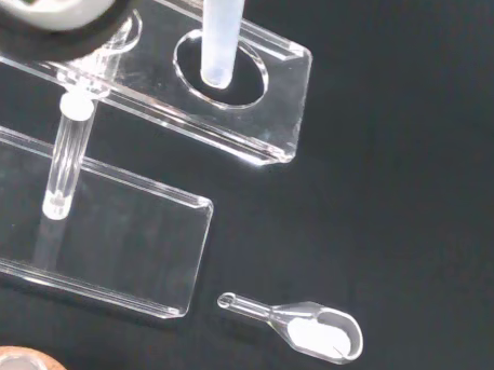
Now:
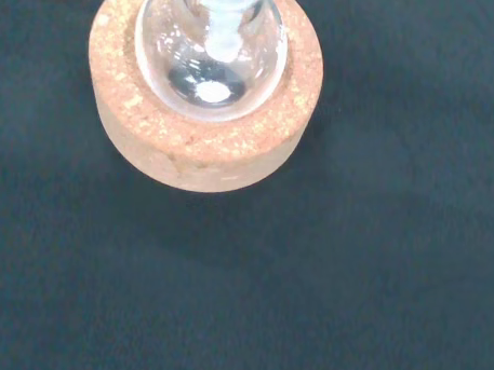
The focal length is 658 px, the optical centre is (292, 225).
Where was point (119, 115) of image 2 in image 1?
out of view
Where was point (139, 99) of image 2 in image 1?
out of view
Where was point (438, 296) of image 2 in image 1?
out of view
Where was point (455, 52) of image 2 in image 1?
out of view
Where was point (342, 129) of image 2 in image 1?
out of view
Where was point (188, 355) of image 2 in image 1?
out of view
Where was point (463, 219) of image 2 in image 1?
out of view
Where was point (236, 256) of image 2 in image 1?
out of view
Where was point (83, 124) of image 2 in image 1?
out of view
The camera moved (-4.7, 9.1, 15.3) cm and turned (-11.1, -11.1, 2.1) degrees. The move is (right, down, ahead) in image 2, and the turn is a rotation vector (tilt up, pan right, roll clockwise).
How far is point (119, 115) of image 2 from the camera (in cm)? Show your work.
Match in image 1: out of view, so can't triangulate
Estimated depth ~ 20.9 cm
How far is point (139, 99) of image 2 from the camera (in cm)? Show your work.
Match in image 1: out of view, so can't triangulate
Estimated depth ~ 21.1 cm
